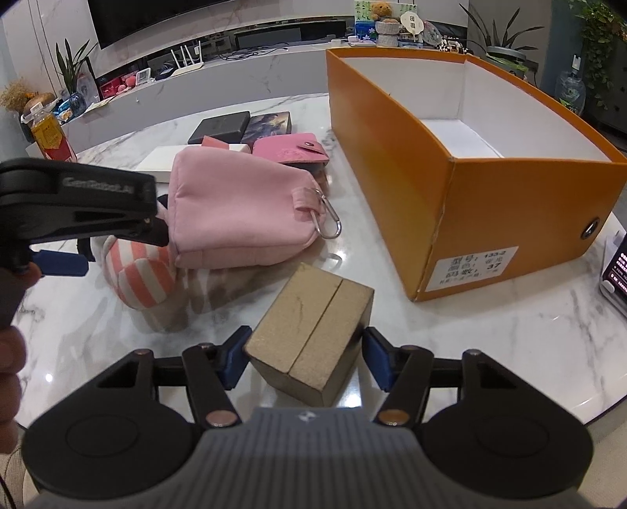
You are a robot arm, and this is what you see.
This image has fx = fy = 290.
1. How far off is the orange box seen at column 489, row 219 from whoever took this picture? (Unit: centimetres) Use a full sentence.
From the lens, the orange box seen at column 489, row 219 is about 14 cm away.
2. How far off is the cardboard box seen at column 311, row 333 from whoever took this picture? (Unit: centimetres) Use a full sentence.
From the lens, the cardboard box seen at column 311, row 333 is about 12 cm away.
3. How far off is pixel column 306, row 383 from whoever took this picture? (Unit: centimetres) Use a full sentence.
From the lens, pixel column 306, row 383 is about 10 cm away.
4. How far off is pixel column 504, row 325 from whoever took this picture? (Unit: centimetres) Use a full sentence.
From the lens, pixel column 504, row 325 is about 17 cm away.
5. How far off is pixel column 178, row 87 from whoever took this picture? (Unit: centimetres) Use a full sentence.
From the lens, pixel column 178, row 87 is about 142 cm away.
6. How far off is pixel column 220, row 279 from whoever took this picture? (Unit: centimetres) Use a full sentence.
From the lens, pixel column 220, row 279 is about 23 cm away.
